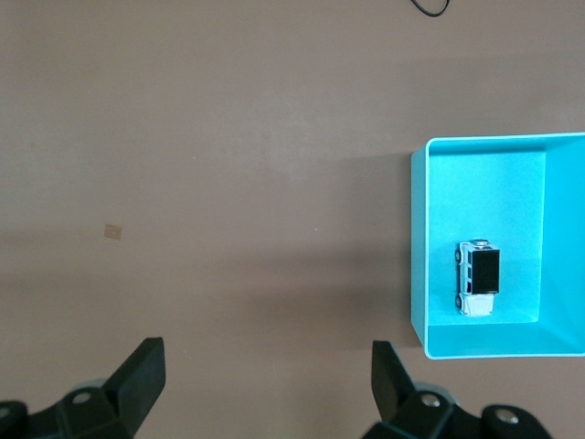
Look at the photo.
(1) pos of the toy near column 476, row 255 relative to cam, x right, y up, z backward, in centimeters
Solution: 28.3, -5.4, -54.7
